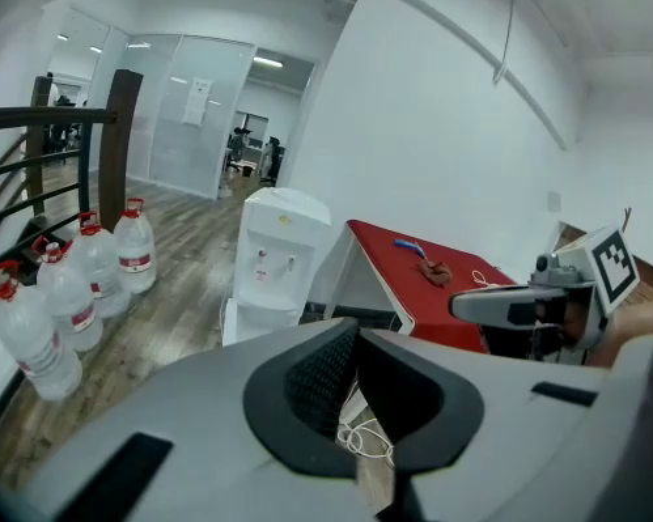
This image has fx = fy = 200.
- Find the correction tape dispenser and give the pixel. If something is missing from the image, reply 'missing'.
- missing
